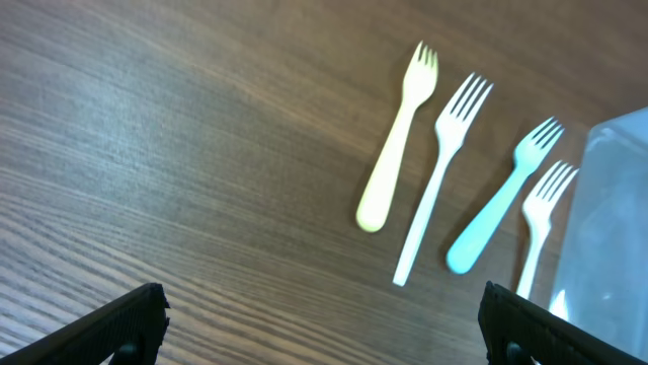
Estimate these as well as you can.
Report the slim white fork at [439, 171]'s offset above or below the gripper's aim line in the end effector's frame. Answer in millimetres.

The up/down move of the end effector in its own frame that lines it up with the slim white fork at [439, 171] is 32 millimetres down.

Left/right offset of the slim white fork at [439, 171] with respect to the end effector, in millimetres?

The arm's lateral step to align the jaws with the slim white fork at [439, 171] is 90 millimetres to the right.

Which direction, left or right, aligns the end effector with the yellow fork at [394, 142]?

The lateral correction needed for the yellow fork at [394, 142] is to the right.

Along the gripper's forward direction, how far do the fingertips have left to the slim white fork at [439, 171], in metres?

In the gripper's forward direction, the gap from the tips to the slim white fork at [439, 171] measures 0.16 metres.

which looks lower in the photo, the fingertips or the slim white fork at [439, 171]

In the photo, the fingertips appear lower than the slim white fork at [439, 171].

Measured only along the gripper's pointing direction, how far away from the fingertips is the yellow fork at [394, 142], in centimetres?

Ignoring sideways offset, the yellow fork at [394, 142] is ahead of the fingertips along the tool axis by 17 centimetres.

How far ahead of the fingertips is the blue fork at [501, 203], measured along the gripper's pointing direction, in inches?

The axial distance from the jaws to the blue fork at [501, 203] is 6 inches.

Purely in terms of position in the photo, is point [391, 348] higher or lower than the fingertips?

In the photo, point [391, 348] appears lower than the fingertips.

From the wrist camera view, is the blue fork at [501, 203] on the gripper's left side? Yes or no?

no

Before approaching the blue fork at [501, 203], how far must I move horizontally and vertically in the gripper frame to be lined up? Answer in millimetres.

In the end effector's frame, pointing the fingers straight at the blue fork at [501, 203] calls for a shift of 142 millimetres to the right and 57 millimetres down.

